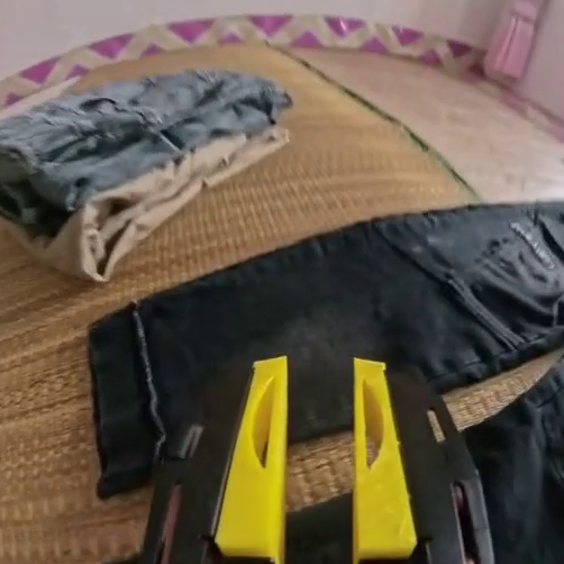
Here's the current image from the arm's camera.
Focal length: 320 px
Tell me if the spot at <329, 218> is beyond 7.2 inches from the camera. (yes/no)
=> yes
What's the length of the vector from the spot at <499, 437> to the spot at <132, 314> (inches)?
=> 16 inches
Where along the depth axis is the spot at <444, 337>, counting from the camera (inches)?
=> 12 inches
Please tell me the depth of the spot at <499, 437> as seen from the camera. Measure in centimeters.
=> 23 centimeters
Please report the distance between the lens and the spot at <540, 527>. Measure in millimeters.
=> 165 millimeters
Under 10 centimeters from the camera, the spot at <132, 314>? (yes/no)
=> no
